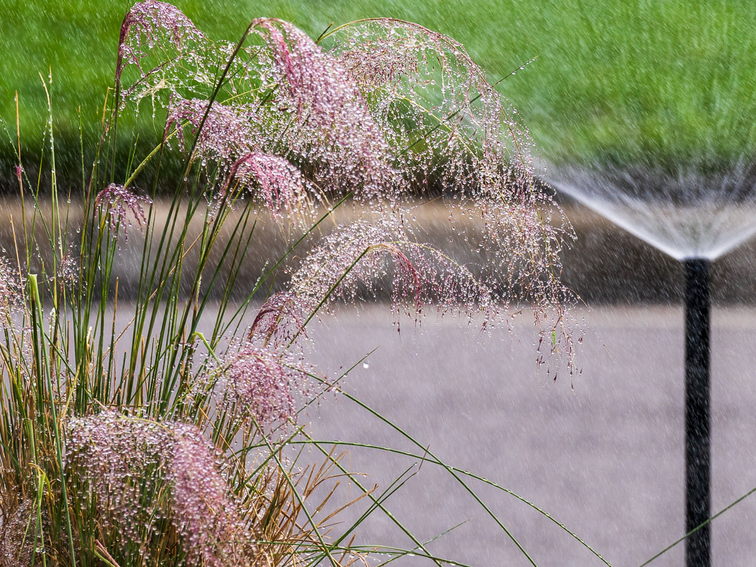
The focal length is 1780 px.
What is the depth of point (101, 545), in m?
1.27
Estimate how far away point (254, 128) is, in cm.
134.2
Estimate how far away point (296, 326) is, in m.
1.36
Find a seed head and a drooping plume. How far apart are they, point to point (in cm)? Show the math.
Seed head: at (152, 468), depth: about 126.1 cm
Drooping plume: at (328, 111), depth: about 120.3 cm
Difference across the image: about 27.7 cm
Depth difference = 126.1 - 120.3 = 5.8 cm
Distance = sqrt(difference across the image^2 + depth difference^2) = sqrt(27.7^2 + 5.8^2) = 28.3 cm
